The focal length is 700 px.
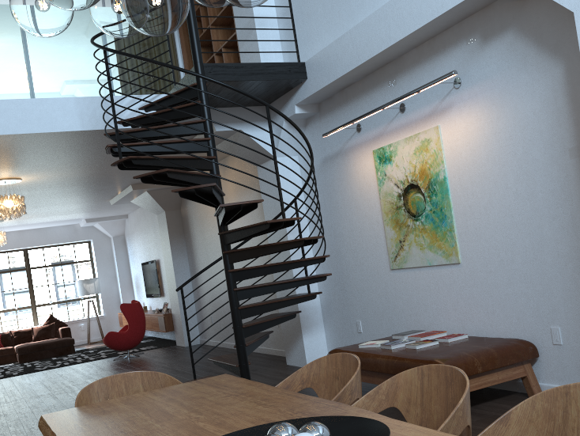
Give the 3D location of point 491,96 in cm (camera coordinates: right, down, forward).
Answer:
(156, -94, 543)

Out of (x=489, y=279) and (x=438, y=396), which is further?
(x=489, y=279)

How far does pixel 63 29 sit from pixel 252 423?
5.61ft

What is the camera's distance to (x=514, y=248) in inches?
211

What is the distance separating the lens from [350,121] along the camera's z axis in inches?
269

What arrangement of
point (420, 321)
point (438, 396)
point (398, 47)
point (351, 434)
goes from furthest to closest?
point (420, 321) → point (398, 47) → point (438, 396) → point (351, 434)

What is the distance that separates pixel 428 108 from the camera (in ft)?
20.2

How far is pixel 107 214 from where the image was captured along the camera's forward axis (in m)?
16.6

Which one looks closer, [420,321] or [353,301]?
[420,321]

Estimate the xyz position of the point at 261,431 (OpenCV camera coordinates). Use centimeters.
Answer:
(-9, 66, 216)

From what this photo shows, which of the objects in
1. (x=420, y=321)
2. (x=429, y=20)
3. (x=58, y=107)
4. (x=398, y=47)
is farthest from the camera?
(x=58, y=107)

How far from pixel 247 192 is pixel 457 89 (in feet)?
15.9

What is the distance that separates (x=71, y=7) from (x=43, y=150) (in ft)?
21.1

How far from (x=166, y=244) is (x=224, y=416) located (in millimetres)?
10818

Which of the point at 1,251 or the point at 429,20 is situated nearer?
the point at 429,20

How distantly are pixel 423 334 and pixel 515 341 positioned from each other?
3.21 feet

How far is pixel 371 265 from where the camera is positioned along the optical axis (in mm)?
7285

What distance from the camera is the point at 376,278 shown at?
7.23 m

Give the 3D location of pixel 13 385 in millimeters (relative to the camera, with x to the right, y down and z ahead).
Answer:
(-4371, 2648, 11108)

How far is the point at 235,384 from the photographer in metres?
3.43

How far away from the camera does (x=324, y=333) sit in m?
8.43

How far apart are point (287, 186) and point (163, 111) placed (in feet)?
6.45

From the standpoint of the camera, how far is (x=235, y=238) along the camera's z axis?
262 inches
